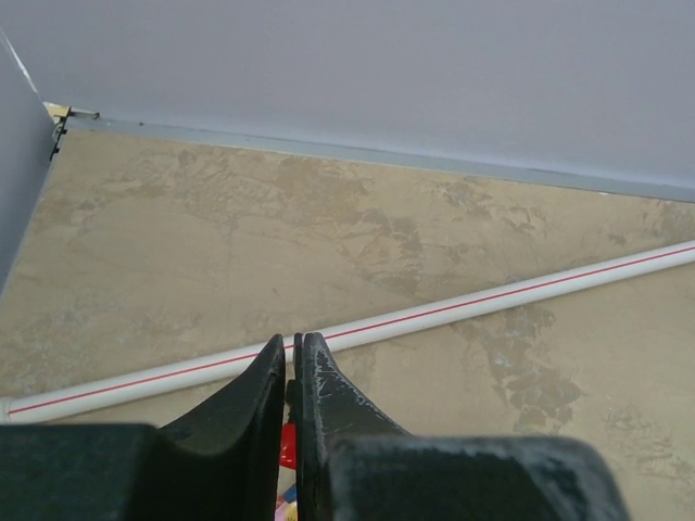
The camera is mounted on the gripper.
Input: How far away from the viewer does the point at (210, 429) sit? Use a full sentence.
Output: Seen from the camera, the point at (210, 429) lies at a depth of 73 mm.
Input: Straight-line distance, the point at (449, 132) to the point at (340, 427)? Use a full sentence.
Output: The segment joining the point at (449, 132) and the point at (340, 427) has a length of 561 mm.
Input: does the camera sit more than 40 mm from the point at (340, 427)
Write 1 for yes and 0 for no.
Output: 1
Input: depth of the point at (319, 373)
Use a full sentence.
Output: From where the picture was taken, the point at (319, 373) is about 106 mm away.
Input: From this vantage point, how far off is the point at (39, 409)? Use a full sentence.
Output: In this image, the depth of the point at (39, 409) is roughly 399 mm.
Input: Tell me the distance between the camera and the point at (289, 42). Use a full sentence.
Output: Judging by eye, the point at (289, 42) is 481 mm from the camera.
Input: Check: the point at (608, 241) nearer than 300 mm to camera? Write 1 for yes and 0 for no.
Output: 0
